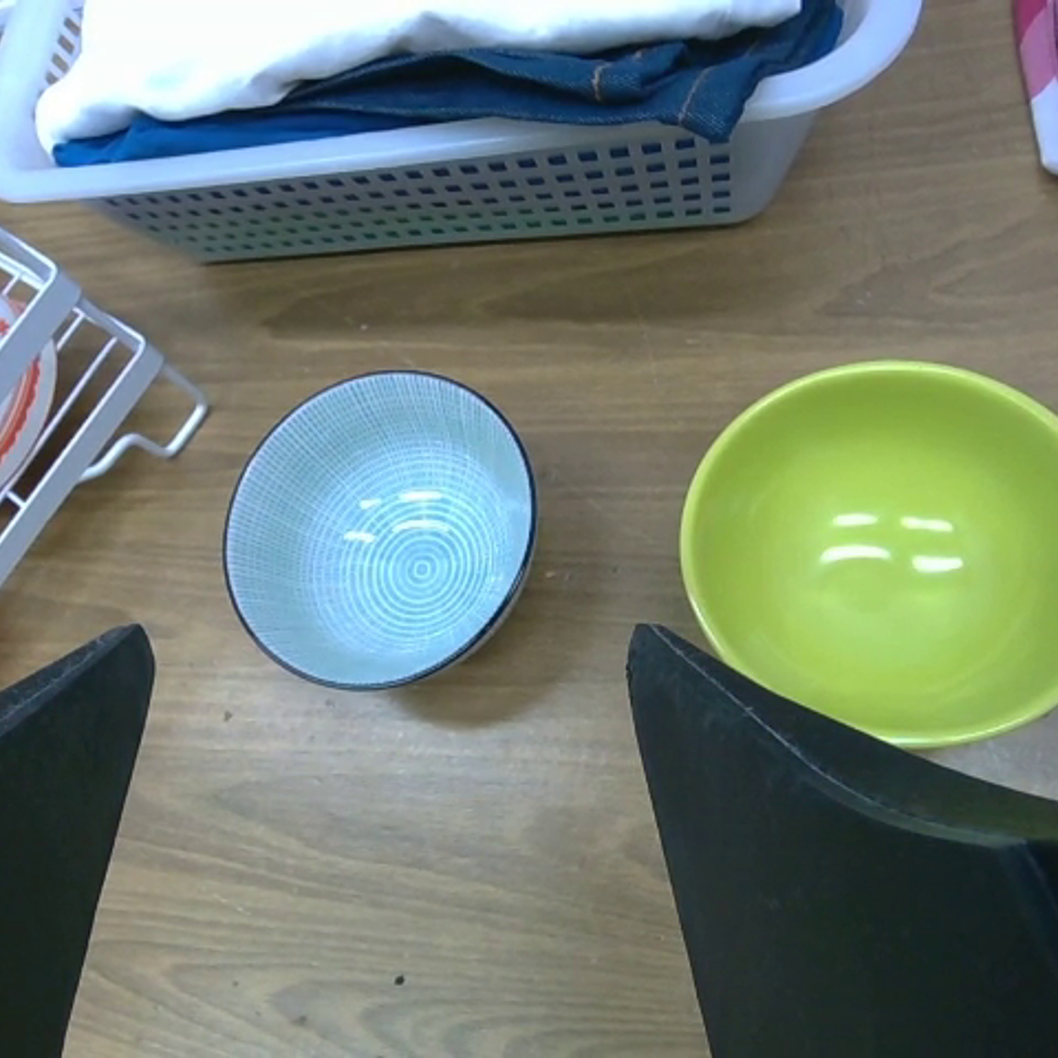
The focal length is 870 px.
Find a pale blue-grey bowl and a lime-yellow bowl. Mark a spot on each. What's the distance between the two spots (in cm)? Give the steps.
Pale blue-grey bowl: pixel (382, 512), depth ~ 32.9 cm
Lime-yellow bowl: pixel (902, 530), depth ~ 26.8 cm
Difference in the image plane ~ 16.5 cm
Depth difference = 32.9 - 26.8 = 6.1 cm
Total distance = sqrt(difference in the image plane**2 + depth difference**2) = sqrt(16.5**2 + 6.1**2) = 17.6 cm
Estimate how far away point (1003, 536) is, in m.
0.25
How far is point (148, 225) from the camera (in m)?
0.38
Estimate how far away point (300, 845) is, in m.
0.32
